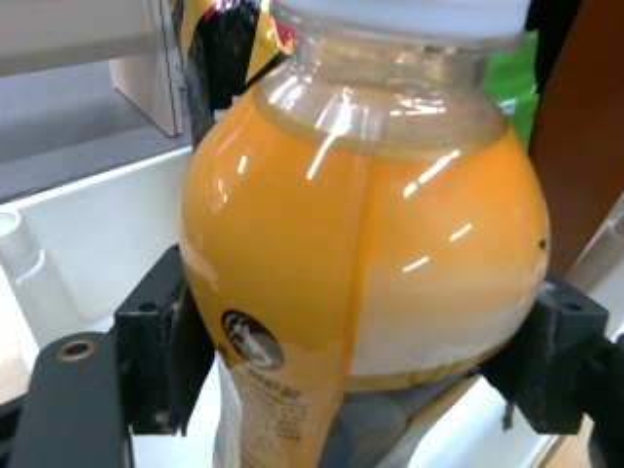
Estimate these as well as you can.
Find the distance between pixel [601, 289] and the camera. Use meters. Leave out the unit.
0.244
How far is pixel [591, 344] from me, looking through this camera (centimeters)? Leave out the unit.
7.5
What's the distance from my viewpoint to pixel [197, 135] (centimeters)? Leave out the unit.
19.1
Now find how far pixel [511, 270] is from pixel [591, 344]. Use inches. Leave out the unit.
1.1
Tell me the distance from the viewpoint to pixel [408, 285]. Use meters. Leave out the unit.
0.057
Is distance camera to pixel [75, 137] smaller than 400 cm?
Yes.
